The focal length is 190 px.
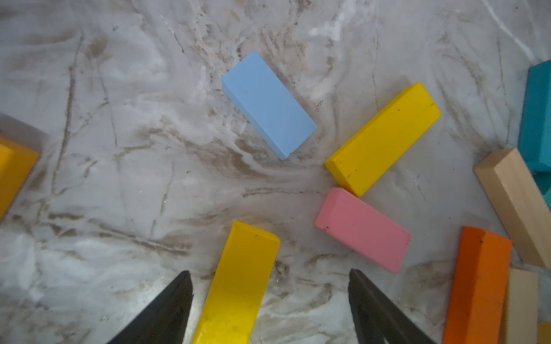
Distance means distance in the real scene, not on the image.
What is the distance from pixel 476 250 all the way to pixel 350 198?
4.38 inches

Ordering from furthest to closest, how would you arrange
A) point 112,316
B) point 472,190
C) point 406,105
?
point 472,190 → point 406,105 → point 112,316

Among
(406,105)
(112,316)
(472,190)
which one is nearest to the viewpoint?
(112,316)

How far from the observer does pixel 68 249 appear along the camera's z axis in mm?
109

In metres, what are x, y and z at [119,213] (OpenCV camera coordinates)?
(-0.090, 0.024, 0.114)

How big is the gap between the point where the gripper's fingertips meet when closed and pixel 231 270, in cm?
2.7

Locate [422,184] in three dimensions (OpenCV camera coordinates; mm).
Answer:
(119, 10, 152)

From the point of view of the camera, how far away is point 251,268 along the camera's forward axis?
11.1 centimetres

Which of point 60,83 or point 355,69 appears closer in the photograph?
point 60,83

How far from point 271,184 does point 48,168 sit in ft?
0.423

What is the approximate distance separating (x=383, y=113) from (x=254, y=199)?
104 mm

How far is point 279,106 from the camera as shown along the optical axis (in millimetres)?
120

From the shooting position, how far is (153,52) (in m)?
0.123

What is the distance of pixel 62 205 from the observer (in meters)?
0.109

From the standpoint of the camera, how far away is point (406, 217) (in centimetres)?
14.8

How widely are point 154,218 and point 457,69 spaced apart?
0.258 meters

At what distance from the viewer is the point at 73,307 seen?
4.23 inches

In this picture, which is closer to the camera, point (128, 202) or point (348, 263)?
point (128, 202)

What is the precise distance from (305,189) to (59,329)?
6.25 inches

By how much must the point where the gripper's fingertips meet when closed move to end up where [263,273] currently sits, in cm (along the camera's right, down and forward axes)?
(-0.5, 0.5, 1.7)

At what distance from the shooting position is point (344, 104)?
144 millimetres

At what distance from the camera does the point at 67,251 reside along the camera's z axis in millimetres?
108

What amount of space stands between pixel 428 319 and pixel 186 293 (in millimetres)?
175

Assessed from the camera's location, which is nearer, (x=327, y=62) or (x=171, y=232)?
(x=171, y=232)

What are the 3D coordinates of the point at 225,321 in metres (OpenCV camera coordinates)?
(-0.026, 0.078, 0.107)

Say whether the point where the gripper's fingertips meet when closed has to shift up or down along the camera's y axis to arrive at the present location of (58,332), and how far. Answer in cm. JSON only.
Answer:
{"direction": "down", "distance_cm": 3.2}

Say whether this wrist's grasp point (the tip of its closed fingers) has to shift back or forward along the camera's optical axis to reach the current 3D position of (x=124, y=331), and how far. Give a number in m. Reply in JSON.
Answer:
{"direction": "back", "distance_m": 0.034}
